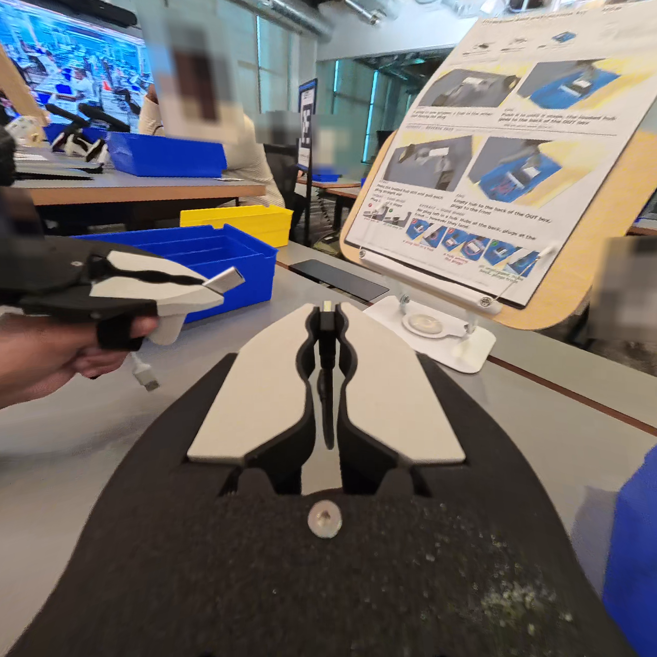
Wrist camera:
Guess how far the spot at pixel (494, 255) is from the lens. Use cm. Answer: 34.4 centimetres, roughly.
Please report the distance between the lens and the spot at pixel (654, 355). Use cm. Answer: Somewhere near 194.0 centimetres.
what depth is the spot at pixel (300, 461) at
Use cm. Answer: 7.6 centimetres from the camera.
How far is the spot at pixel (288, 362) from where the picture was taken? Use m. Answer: The camera is 0.090 metres from the spot at pixel (288, 362).
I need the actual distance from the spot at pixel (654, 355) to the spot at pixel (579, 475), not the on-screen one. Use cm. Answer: Around 261.0 centimetres.
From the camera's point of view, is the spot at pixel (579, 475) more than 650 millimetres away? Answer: Nope
